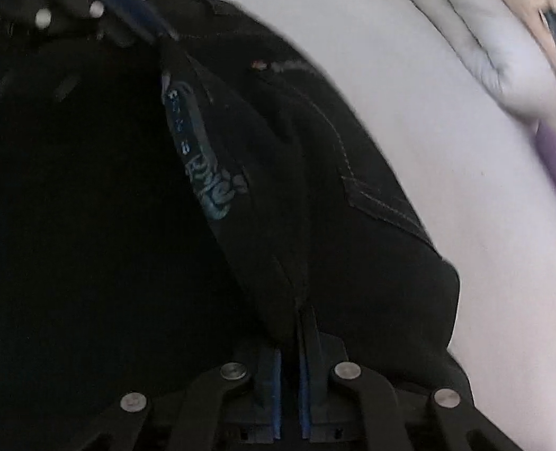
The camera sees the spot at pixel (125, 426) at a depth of 5.9 cm.
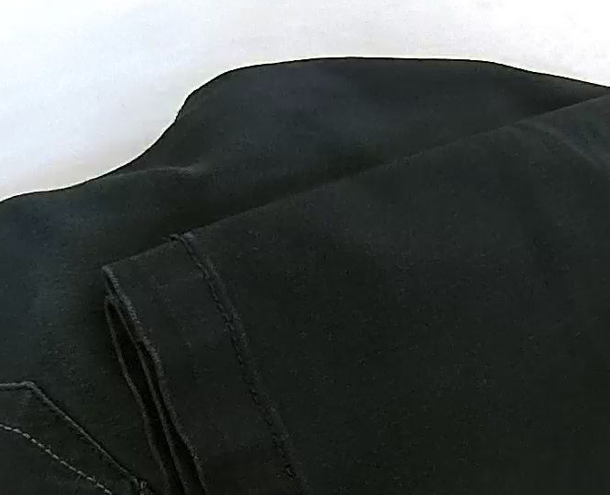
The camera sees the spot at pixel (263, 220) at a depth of 15.0 cm.
